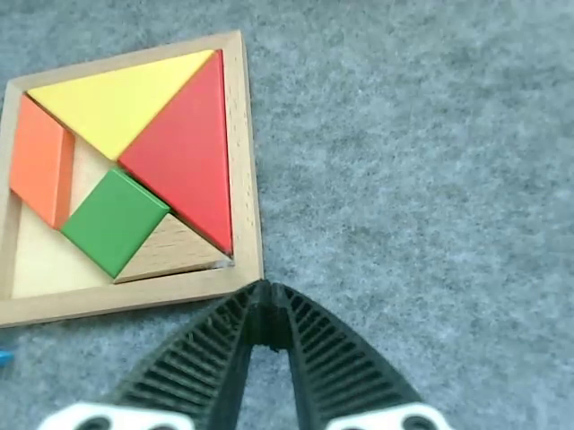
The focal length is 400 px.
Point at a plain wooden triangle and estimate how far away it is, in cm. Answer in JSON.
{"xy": [170, 251], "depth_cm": 15.2}
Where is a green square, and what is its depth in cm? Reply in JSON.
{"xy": [113, 219], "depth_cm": 16.0}
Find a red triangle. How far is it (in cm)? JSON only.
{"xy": [184, 158], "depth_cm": 16.3}
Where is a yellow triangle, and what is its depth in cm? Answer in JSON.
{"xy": [126, 94], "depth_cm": 17.9}
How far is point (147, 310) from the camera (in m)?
0.155
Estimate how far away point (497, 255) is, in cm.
13.9
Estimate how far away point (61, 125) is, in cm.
18.0
